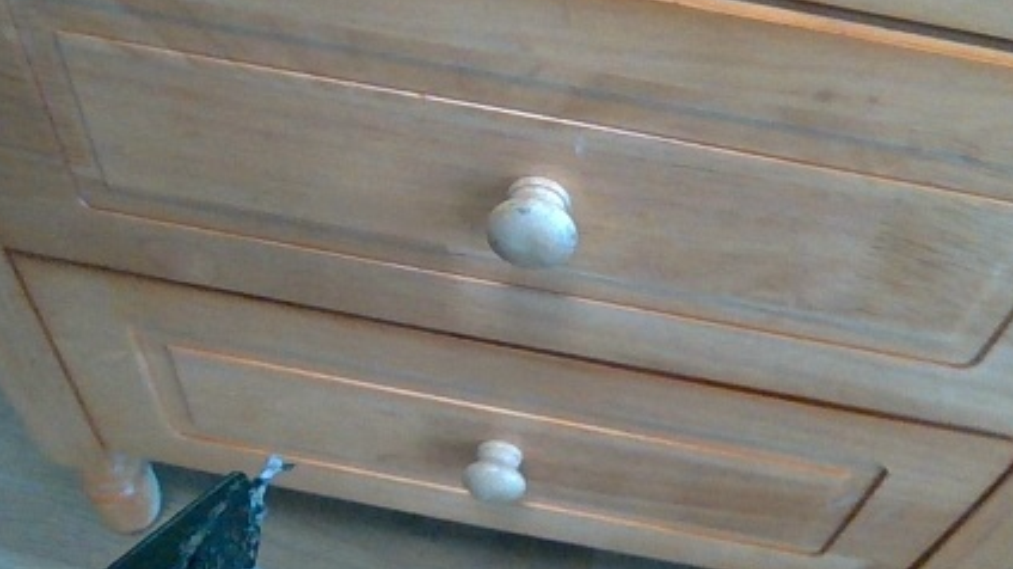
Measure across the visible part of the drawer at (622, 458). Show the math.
Real size ~ 36.7 cm
Edges: (63, 354), (953, 521)
Apparent size = sqrt((953 - 63)**2 + (521 - 354)**2) = 906 px
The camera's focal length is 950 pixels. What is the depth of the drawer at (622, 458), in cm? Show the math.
Distance = focal length * real size / apparent size = 950 * 36.7 / 906 = 38.5 cm
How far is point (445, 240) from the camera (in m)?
0.295
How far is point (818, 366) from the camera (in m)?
0.312
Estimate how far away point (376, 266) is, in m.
0.310
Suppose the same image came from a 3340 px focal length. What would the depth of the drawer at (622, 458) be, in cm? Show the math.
Distance = focal length * real size / apparent size = 3340 * 36.7 / 906 = 135.3 cm
